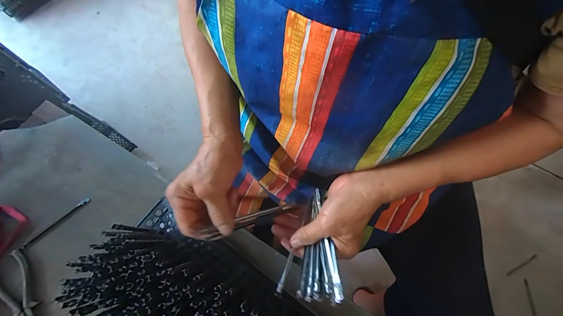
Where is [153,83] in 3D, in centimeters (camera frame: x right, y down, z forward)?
(-61.5, -35.7, 122.6)

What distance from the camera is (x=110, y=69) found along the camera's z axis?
125.1 centimetres

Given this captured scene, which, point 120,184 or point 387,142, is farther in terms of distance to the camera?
point 120,184

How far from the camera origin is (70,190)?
45.5 centimetres

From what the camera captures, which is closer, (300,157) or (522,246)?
(300,157)

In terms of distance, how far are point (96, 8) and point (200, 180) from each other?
64.13 inches

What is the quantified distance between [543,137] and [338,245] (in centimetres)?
23.0

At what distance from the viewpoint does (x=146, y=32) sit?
4.298 ft

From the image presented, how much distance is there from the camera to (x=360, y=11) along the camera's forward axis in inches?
6.11

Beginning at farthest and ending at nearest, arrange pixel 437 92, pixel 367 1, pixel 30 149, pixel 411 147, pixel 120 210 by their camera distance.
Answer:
pixel 30 149
pixel 120 210
pixel 411 147
pixel 437 92
pixel 367 1

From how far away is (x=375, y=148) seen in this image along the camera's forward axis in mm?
264

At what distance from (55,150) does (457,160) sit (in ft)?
2.14

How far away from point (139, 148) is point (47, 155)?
60.4 centimetres

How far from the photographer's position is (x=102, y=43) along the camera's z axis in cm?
129.4

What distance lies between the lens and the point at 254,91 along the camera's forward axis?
265mm

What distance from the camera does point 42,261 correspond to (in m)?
0.41

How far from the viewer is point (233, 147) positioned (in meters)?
0.29

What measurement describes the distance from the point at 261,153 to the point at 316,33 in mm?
238

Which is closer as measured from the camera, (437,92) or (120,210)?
(437,92)

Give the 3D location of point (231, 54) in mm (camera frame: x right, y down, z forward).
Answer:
(-47, -97, 238)

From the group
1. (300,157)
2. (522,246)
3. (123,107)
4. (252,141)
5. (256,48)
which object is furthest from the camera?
(123,107)

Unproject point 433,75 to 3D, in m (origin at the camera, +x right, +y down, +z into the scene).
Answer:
(0.107, -0.058, 0.180)

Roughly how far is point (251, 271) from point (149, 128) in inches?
39.46
